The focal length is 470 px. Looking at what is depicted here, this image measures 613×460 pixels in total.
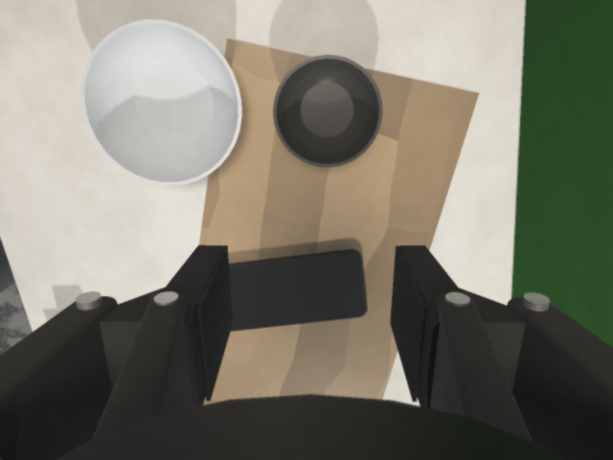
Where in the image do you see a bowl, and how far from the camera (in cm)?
[328,110], 42.4 cm

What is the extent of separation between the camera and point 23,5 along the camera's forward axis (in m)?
0.404

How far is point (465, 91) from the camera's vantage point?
0.420 m

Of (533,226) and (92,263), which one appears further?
(533,226)

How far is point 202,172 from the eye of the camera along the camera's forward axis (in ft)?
1.341

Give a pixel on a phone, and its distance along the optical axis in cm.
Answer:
[298, 289], 48.0 cm

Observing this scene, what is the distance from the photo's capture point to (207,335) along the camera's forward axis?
0.099 m

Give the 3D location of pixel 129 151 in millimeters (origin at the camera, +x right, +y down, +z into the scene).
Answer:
(-158, -70, 419)

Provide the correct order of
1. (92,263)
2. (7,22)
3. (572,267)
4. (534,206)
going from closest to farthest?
(7,22) → (92,263) → (572,267) → (534,206)

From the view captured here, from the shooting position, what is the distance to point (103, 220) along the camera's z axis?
46.8 cm

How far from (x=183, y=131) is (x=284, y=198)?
11.3 centimetres

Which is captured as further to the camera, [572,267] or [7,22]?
[572,267]

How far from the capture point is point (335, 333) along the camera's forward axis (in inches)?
19.91

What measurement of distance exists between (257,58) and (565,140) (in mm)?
722

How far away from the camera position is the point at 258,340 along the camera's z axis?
0.510 m

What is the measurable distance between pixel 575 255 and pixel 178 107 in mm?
804

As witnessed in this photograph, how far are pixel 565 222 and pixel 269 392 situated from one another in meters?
0.705

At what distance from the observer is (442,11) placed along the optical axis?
15.70 inches

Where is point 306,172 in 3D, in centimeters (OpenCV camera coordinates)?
(0.0, -5.5, 44.7)
